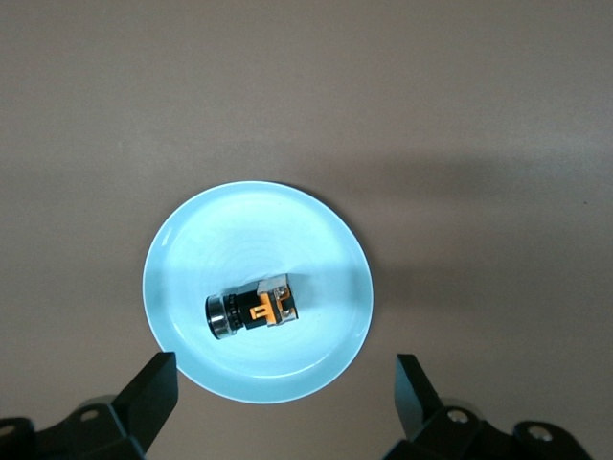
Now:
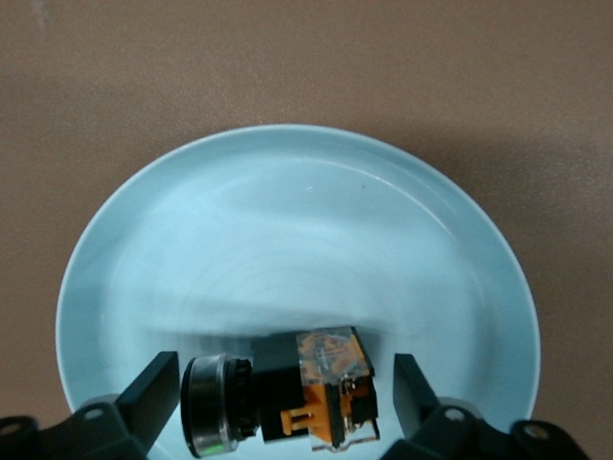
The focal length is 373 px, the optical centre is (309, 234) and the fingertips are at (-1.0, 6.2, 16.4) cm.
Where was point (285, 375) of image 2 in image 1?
[250, 294]
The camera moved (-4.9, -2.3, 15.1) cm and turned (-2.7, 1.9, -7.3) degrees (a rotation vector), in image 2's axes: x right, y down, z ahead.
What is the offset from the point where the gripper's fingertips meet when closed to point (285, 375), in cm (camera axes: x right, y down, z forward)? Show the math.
Same point in image 1: (250, 294)
Lens distortion: small
Corrected for the turn = (250, 294) rotated by (2.7, -1.9, 7.3) degrees = (232, 268)
Disparity in y = 268 - 375 = -107 px
Pixels from centre = 268 - 234 = 34 px
Depth = (focal length * move down - pixels from centre * move ahead) / disparity = (373 * (-2.3) - 34 * 15.1) / (-107) = (-857.9 - 513.4) / (-107) = -1371.3 / (-107) = 12.8 cm
Right of the camera = (x - centre x) * depth / focal length = (285 - 309) * 12.8 / 373 = -0.8 cm
Down from the camera = (y - centre y) * depth / focal length = (375 - 234) * 12.8 / 373 = 4.8 cm
From the fingertips = (right, down, depth) - fingertips = (-0.8, 4.8, 12.8) - (-1.0, 6.2, 16.4) = (0.2, -1.4, -3.6) cm
Is that point where the fingertips would close? maybe
